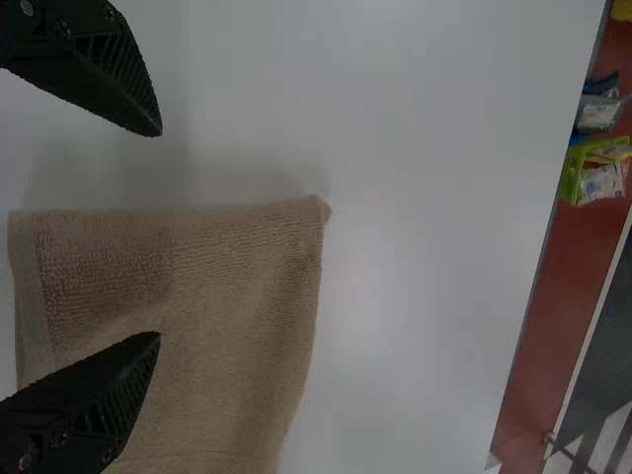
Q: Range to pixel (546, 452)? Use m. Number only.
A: 3.14
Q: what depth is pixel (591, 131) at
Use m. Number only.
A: 1.73
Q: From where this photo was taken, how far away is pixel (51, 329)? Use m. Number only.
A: 0.19
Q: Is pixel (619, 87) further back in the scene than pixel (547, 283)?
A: Nope.
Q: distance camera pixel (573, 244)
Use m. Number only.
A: 2.23
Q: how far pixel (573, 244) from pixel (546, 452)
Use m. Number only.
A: 2.00
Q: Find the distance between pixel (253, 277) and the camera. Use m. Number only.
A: 0.23
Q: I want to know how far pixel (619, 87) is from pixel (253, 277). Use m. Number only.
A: 2.39
